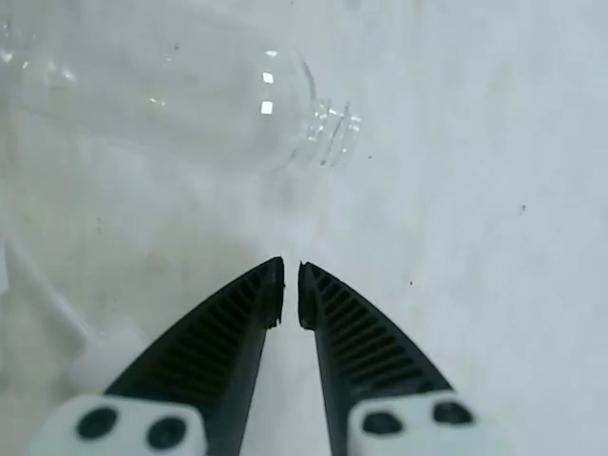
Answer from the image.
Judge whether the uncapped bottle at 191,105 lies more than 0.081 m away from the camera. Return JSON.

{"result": true}

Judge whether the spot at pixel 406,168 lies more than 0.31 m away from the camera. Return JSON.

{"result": false}

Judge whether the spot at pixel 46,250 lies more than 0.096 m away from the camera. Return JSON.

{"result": true}

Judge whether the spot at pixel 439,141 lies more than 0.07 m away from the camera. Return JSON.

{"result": true}

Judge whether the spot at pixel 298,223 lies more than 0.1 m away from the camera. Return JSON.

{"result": true}

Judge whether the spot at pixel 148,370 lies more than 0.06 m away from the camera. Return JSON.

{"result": true}

